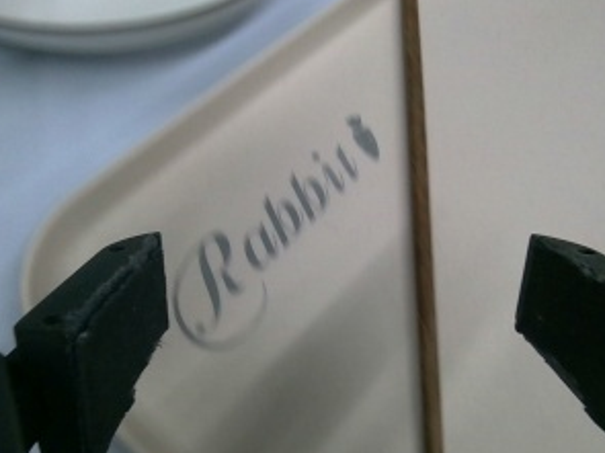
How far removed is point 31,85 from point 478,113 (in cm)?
17.8

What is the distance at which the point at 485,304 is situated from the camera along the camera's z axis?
0.151 metres

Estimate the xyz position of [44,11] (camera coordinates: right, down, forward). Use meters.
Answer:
(-0.103, -0.086, 0.177)

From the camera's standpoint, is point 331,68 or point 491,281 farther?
point 331,68

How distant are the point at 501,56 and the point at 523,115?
1.31 inches

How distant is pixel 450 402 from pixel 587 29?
195 millimetres

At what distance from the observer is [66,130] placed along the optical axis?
162mm

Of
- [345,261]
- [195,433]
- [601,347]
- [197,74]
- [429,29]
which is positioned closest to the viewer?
[601,347]

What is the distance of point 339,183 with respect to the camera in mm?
163

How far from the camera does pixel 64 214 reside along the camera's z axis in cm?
13.6

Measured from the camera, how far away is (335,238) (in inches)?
6.07

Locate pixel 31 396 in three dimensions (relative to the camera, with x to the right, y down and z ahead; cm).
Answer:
(-3.9, 2.5, 6.3)

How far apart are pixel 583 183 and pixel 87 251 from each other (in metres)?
0.187

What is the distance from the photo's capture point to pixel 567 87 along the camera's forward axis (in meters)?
0.198

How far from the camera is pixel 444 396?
0.137 m

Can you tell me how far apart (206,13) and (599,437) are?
0.189 meters

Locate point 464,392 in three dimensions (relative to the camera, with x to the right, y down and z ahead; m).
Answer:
(0.051, 0.052, 0.138)

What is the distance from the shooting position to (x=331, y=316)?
0.143 m

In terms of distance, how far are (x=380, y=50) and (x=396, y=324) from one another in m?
0.120

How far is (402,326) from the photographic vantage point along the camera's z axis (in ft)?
0.473

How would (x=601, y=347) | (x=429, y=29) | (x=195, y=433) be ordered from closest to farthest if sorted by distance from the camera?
1. (x=601, y=347)
2. (x=195, y=433)
3. (x=429, y=29)

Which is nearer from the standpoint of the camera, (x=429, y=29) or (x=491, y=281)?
(x=491, y=281)

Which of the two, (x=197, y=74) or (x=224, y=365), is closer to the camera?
(x=224, y=365)
